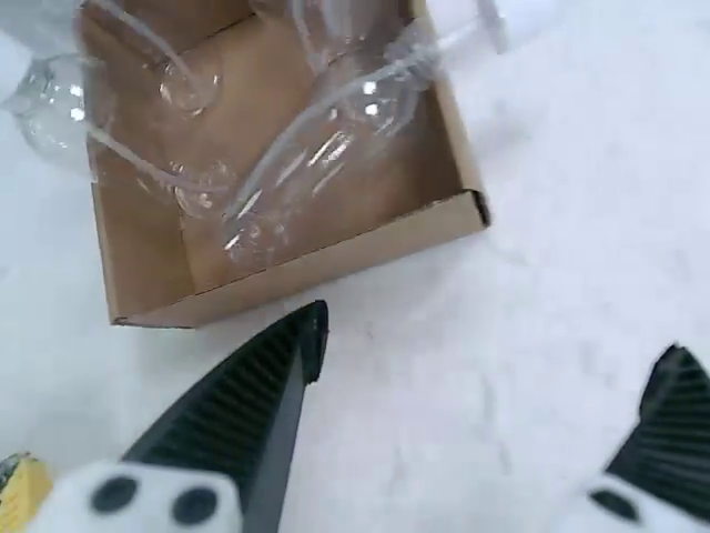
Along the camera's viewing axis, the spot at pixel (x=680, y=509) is 7.3 centimetres out.
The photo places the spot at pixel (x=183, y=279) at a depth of 27.0 centimetres.
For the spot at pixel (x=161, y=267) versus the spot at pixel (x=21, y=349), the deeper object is the spot at pixel (x=21, y=349).
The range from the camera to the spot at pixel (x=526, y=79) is 21.5 centimetres.
